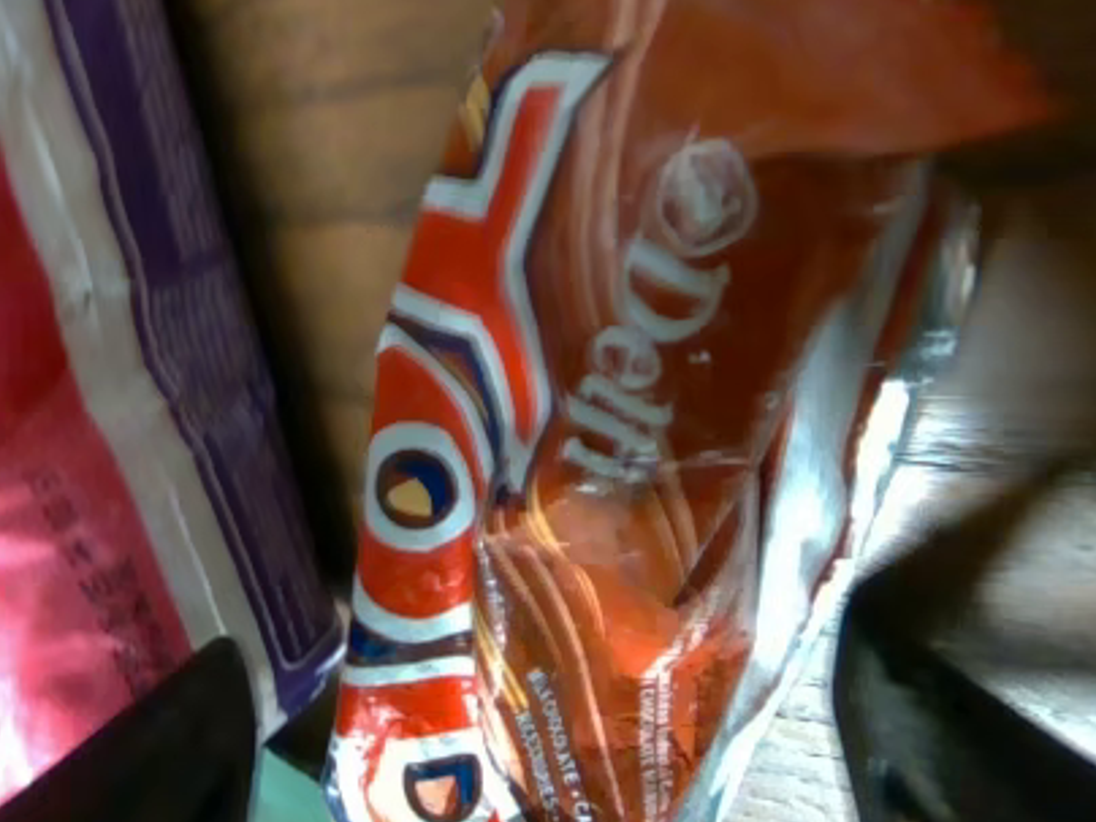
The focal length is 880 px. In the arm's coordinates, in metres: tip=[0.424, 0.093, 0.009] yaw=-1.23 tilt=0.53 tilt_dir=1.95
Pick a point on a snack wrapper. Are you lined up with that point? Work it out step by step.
Snack wrapper: pixel (693, 229)
Where the gripper would land: (516, 699)
Gap right in the picture ≈ 0.015 m
Gap up in the picture ≈ 0.055 m
Picture right, in the arm's axes = (cos(yaw), sin(yaw)) = (cos(-1.23), sin(-1.23)) = (0.334, -0.942)
Picture up, in the arm's axes = (-sin(yaw), cos(yaw)) = (0.942, 0.334)
Move = gap right * picture right + gap up * picture up = 0.015 * (0.334, -0.942) + 0.055 * (0.942, 0.334) = (0.057, 0.004) m
New position = tip + move = (0.424, 0.093) + (0.057, 0.004) = (0.481, 0.097) m
Length of the move = sqrt(0.057^2 + 0.004^2) = 0.057 m
Lined up (within 0.02 m)? 0.057 >= 0.02, so no
